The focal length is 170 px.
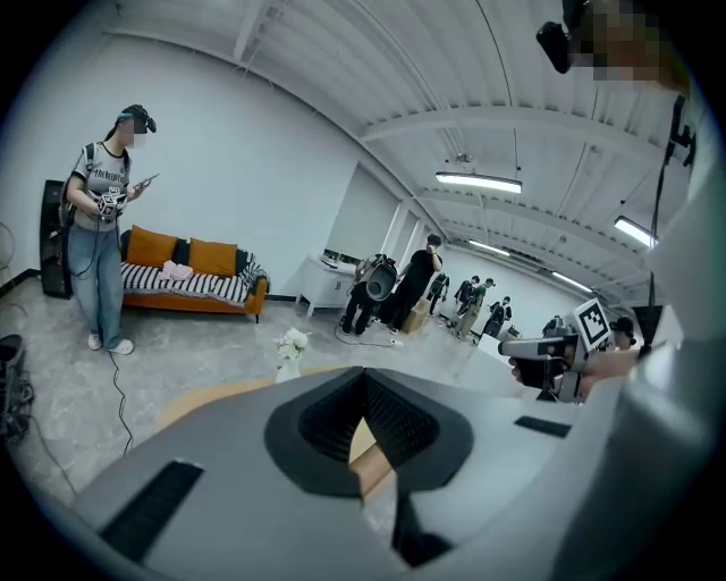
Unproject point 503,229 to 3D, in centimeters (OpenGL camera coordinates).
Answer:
(349.6, 142.3, -343.7)

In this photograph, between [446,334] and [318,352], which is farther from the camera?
[446,334]

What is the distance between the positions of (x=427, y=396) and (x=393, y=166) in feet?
11.27

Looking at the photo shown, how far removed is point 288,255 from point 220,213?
102.0 cm

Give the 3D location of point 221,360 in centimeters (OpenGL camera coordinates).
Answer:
(-109.4, -57.3, -106.0)

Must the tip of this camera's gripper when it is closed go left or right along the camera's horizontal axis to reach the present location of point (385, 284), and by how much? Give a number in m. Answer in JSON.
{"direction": "right", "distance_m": 0.270}

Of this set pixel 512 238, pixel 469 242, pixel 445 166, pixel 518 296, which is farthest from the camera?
pixel 469 242

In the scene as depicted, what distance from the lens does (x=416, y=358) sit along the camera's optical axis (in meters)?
2.34

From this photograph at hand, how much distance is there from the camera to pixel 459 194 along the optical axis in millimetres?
2877

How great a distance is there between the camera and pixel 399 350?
2412 millimetres

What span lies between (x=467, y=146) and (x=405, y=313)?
267.3 cm

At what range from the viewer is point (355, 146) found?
87.55 inches

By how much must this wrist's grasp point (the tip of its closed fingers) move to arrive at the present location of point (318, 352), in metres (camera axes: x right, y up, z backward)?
(-0.463, -0.626, -1.582)

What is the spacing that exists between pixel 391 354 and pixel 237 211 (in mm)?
2585

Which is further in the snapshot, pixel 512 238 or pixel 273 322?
pixel 512 238

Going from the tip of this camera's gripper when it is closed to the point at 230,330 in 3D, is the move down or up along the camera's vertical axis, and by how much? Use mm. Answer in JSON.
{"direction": "down", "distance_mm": 371}

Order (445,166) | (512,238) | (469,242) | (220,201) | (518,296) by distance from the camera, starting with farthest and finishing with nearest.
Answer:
(469,242)
(518,296)
(512,238)
(445,166)
(220,201)

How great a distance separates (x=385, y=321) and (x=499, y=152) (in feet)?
10.23

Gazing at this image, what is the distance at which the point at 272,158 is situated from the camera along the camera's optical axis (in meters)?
1.59

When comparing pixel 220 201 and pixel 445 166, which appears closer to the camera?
pixel 220 201

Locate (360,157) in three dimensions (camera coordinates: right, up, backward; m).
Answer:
(-0.030, 2.088, -2.371)

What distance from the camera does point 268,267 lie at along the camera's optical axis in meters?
2.13

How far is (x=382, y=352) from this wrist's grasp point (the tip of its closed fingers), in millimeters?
2233

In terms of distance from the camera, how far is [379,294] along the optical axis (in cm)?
203.5

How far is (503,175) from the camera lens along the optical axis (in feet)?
5.67

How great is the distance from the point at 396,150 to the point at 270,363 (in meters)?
3.32

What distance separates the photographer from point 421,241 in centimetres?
502.6
